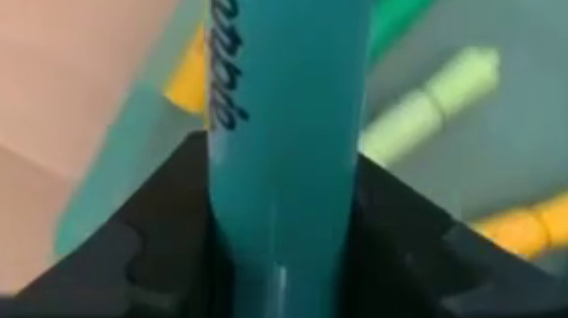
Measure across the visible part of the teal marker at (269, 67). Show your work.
Real size ≈ 1.7 cm
Edge pixels: (211, 67), (366, 68)
Size in pixels = √((366 − 211)² + (68 − 67)²) = 155 px
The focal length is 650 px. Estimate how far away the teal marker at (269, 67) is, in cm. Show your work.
Depth = focal length × real size / size in pixels = 650 × 1.7 / 155 = 7.1 cm
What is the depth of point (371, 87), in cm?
24.0
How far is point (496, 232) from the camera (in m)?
0.226
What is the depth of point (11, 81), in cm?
25.1
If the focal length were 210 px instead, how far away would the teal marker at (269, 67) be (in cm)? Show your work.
Depth = focal length × real size / size in pixels = 210 × 1.7 / 155 = 2.3 cm
